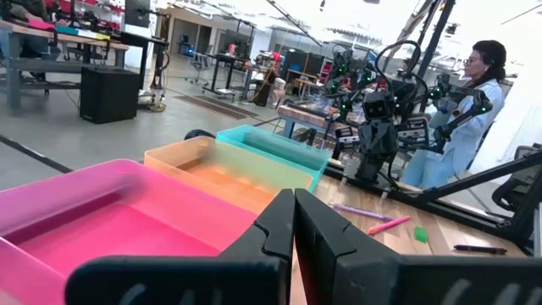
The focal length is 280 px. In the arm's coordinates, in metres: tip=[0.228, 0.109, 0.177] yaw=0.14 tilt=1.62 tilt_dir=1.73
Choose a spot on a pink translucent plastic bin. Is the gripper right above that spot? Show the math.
Pink translucent plastic bin: at (110, 208)
Spot straight below the gripper: below the image
Gap right in the image ≈ -0.201 m
Gap up in the image ≈ 0.243 m
Image right, in the arm's axes = (cos(yaw), sin(yaw)) = (cos(0.14), sin(0.14)) = (0.990, 0.140)
Image up, in the arm's axes = (-sin(yaw), cos(yaw)) = (-0.140, 0.990)
Move = gap right × image right + gap up × image up = -0.201 × (0.990, 0.140) + 0.243 × (-0.140, 0.990) = (-0.233, 0.212) m
Goal = tip + move = (0.228, 0.109) + (-0.233, 0.212) = (-0.005, 0.321) m
Length of the move = √((-0.233)² + 0.212²) = 0.315 m
Lined up (within 0.02 m)? 0.315 ≥ 0.02, so no
